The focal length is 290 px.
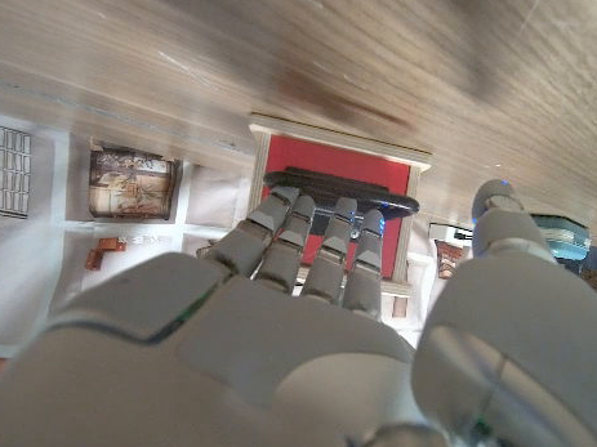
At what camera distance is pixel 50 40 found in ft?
0.63

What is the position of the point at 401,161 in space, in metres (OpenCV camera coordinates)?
(0.082, -0.045, 0.218)

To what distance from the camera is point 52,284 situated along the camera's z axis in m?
0.58

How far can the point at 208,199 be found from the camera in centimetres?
64.5

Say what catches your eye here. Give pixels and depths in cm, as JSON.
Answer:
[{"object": "red drawer", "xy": [337, 159], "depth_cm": 22.4}]

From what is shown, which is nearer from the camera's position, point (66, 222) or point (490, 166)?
point (490, 166)

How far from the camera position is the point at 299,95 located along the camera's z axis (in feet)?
0.59

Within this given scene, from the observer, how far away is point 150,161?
1.988 feet

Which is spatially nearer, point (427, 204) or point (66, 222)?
point (427, 204)

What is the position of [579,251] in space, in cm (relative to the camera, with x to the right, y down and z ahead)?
(41.7, 3.8, 36.9)

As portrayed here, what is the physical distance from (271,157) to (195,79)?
6.6 centimetres

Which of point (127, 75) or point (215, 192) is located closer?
point (127, 75)

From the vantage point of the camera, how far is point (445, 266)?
84.5 cm

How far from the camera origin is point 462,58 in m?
0.10

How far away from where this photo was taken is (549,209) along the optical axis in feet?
1.05

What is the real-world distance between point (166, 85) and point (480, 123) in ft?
0.68

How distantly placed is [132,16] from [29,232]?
58.0cm

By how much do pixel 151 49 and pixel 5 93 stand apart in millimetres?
298
